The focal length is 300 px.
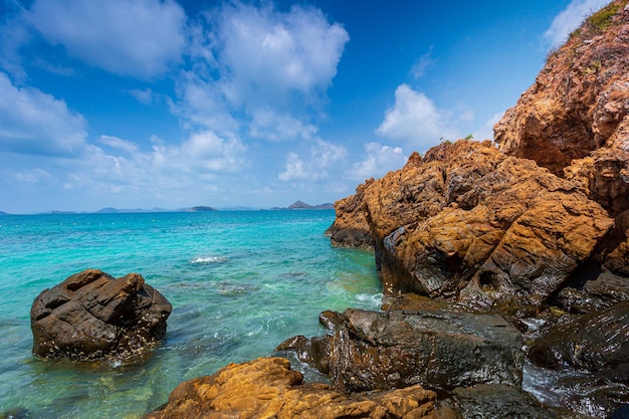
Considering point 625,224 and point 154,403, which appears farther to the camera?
point 625,224

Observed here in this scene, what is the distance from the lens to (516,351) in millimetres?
6859

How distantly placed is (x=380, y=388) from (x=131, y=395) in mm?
6368

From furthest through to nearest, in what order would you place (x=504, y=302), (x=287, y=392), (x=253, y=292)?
1. (x=253, y=292)
2. (x=504, y=302)
3. (x=287, y=392)

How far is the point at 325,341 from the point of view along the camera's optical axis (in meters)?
8.64

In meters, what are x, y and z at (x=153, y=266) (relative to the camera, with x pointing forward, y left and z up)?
(24.22, 13.21, -4.69)

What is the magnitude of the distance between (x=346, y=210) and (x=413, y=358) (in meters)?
36.7

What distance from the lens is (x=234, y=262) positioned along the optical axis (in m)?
25.9

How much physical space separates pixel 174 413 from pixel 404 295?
31.7 feet

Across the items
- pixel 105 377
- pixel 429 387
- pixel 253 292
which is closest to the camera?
pixel 429 387

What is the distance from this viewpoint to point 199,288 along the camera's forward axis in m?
17.6

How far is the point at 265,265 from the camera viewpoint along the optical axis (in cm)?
2452

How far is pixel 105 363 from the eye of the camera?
915 centimetres

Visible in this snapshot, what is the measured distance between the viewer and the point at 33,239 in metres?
46.2

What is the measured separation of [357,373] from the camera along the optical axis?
7.02 metres

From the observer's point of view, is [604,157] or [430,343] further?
[604,157]

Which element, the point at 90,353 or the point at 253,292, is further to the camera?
the point at 253,292

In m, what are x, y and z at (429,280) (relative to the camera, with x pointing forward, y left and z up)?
(12.32, -4.80, -2.97)

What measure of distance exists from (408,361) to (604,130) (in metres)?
14.9

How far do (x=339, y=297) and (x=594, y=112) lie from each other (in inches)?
614

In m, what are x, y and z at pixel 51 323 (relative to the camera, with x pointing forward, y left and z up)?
(9.73, 8.65, -3.74)

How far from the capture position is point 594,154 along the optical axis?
40.3 ft

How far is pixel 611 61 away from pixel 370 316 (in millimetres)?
17787
